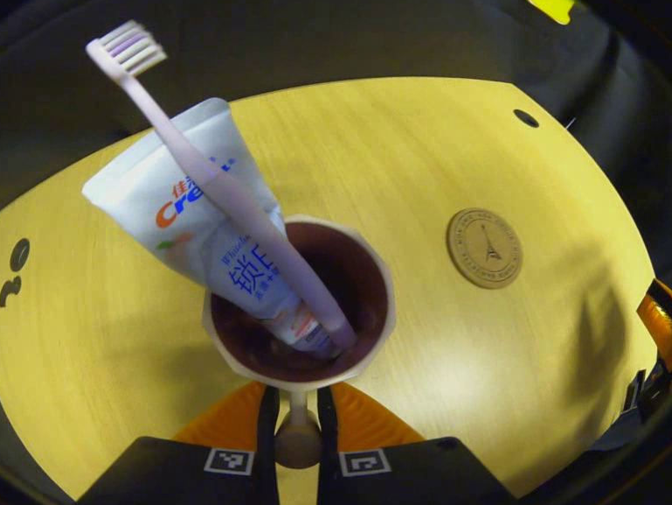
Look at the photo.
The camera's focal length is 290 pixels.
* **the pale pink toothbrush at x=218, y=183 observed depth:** 6.2 cm
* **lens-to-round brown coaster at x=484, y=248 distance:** 22.9 cm
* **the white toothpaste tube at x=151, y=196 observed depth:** 5.4 cm
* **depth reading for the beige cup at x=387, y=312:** 9.4 cm
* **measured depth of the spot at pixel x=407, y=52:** 27.1 cm
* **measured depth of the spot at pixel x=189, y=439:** 6.4 cm
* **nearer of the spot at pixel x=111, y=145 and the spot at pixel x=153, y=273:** The spot at pixel x=153, y=273
